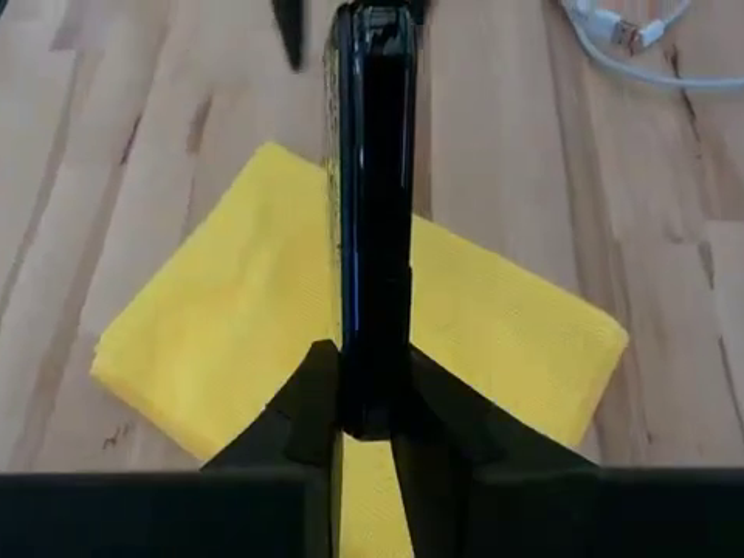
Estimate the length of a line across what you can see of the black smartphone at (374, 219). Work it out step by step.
True size ~ 1.2 cm
Opposite edges: (332, 218), (410, 220)
Size in the image = sqrt((410 - 332)**2 + (220 - 218)**2) = 78 px
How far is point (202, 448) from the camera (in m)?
0.212
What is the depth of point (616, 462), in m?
0.206
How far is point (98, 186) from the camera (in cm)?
29.8
